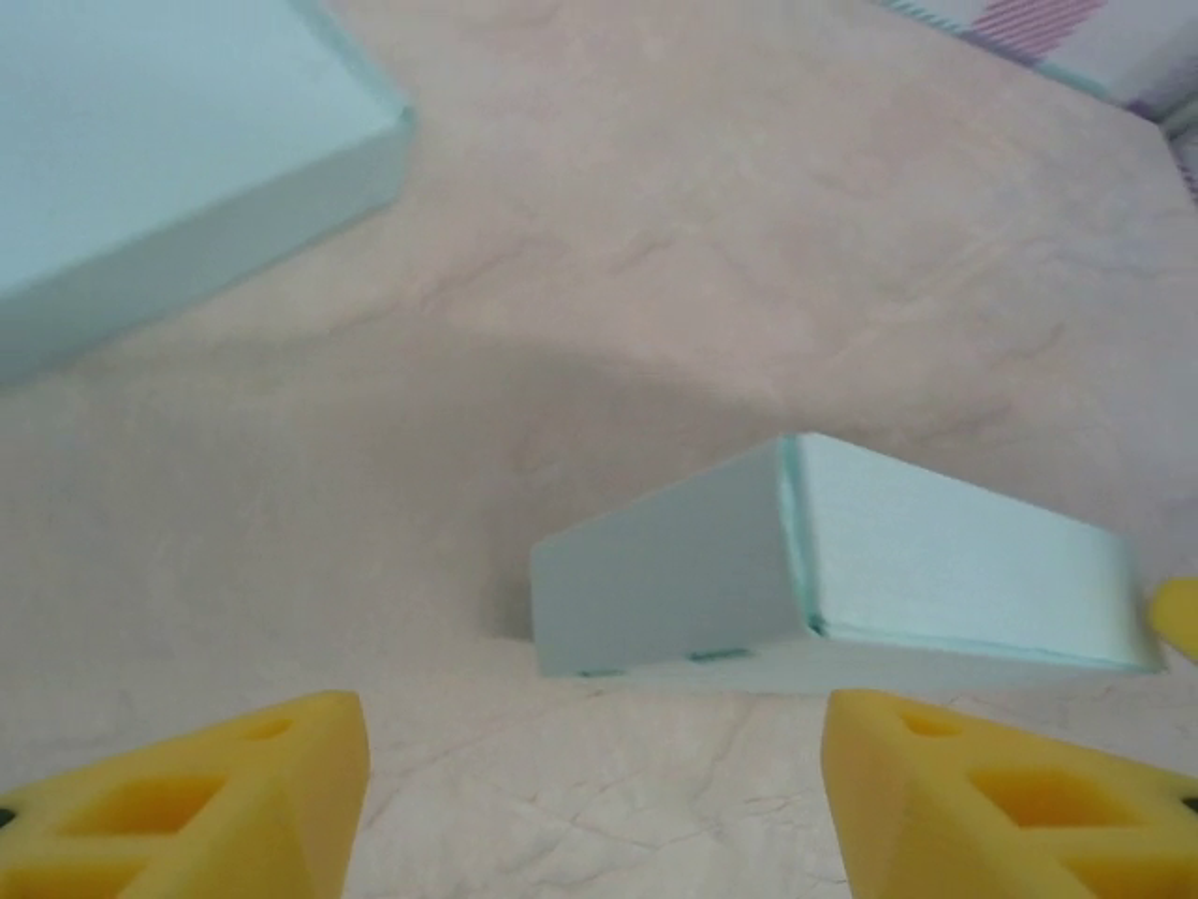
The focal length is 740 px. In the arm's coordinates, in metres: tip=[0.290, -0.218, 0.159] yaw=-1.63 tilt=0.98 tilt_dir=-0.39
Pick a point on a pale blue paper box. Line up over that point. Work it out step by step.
Pale blue paper box: pixel (184, 141)
Where the gripper would land: (377, 772)
Error right in the image ≈ -0.083 m
Error up in the image ≈ 0.167 m
Image right, in the arm's axes = (cos(yaw), sin(yaw)) = (cos(-1.63), sin(-1.63)) = (-0.059, -0.998)
Image up, in the arm's axes = (-sin(yaw), cos(yaw)) = (0.998, -0.059)
Move = error right × image right + error up × image up = -0.083 × (-0.059, -0.998) + 0.167 × (0.998, -0.059) = (0.172, 0.073) m
New position = tip + move = (0.290, -0.218) + (0.172, 0.073) = (0.462, -0.145) m
Distance to move = √(0.172² + 0.073²) = 0.187 m
Already lined up (within 0.02 m)? 0.187 ≥ 0.02, so no
